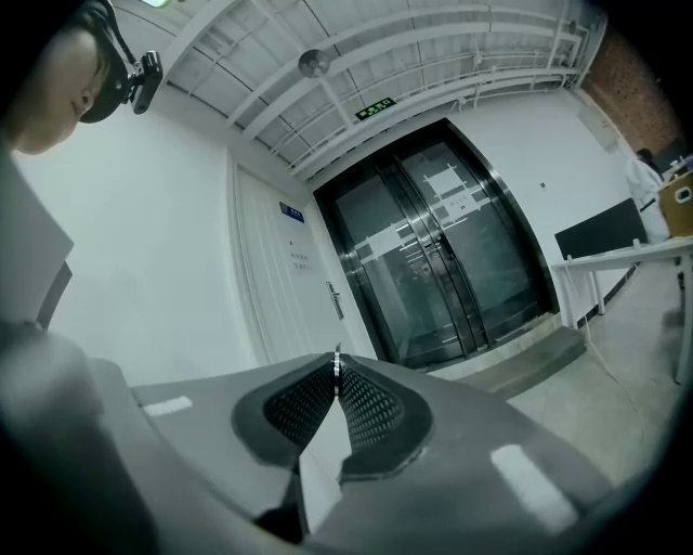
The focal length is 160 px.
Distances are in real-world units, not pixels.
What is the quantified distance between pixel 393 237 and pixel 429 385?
1.653m

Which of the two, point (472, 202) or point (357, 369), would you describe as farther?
point (472, 202)

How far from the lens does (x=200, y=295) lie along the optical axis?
0.455 metres

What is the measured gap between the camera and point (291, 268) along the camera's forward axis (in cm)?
101.4

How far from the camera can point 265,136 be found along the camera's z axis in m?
1.189

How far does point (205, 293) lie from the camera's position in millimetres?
470

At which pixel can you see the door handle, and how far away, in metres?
(337, 300), 1.335 metres

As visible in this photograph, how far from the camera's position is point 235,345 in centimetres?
49.4

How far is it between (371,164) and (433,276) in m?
1.435

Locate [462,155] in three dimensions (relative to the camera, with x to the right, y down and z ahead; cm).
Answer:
(125.1, -125.2, 127.9)

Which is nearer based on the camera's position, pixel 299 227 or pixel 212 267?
pixel 212 267

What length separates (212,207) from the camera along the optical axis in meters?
0.606

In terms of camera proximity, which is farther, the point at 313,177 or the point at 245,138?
the point at 313,177

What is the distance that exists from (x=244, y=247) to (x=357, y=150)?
1.788 m

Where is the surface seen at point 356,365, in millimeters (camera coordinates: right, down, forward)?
(7, 54, 87)

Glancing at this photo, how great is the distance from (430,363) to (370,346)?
0.635m

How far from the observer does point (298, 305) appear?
36.61 inches

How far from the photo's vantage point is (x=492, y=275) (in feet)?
3.896
